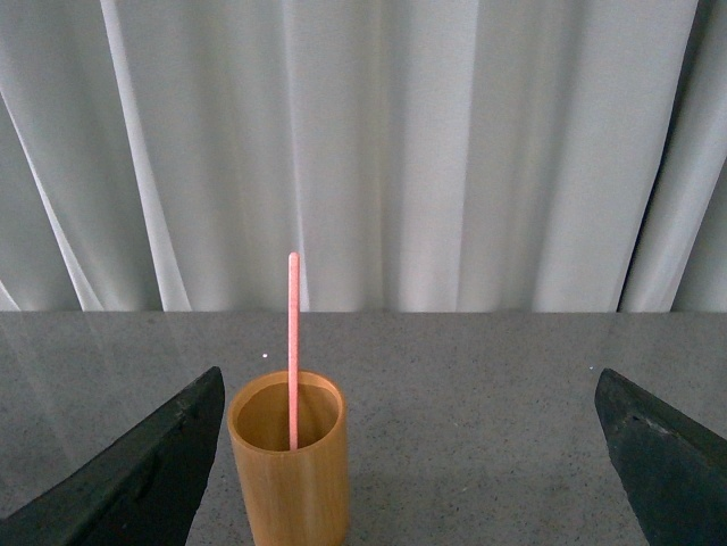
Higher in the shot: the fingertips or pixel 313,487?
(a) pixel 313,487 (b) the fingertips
(b) the fingertips
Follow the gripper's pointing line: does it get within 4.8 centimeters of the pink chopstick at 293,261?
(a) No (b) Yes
(a) No
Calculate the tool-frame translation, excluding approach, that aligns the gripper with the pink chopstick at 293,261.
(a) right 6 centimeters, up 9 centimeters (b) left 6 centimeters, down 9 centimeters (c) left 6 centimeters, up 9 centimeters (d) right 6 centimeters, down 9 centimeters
(b) left 6 centimeters, down 9 centimeters
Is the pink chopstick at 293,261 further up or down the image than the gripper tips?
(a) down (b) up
(b) up
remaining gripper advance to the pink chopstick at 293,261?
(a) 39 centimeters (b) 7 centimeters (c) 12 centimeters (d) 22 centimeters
(d) 22 centimeters
